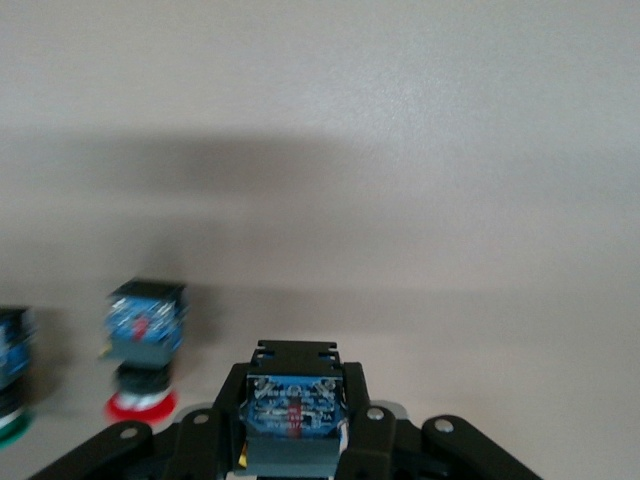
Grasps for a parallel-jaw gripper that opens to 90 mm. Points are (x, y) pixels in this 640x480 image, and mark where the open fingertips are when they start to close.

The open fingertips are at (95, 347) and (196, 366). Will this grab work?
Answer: Yes

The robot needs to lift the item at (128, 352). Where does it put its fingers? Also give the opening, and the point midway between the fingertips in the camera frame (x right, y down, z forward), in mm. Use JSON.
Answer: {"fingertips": [[99, 337], [198, 351]], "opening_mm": 60, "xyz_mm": [-106, 63, 235]}

